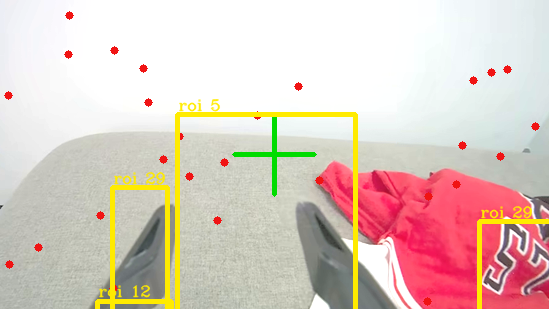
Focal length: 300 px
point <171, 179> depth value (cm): 37.1
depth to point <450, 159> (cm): 49.0
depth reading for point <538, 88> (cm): 71.2
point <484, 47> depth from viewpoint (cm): 62.9
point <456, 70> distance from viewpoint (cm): 64.9
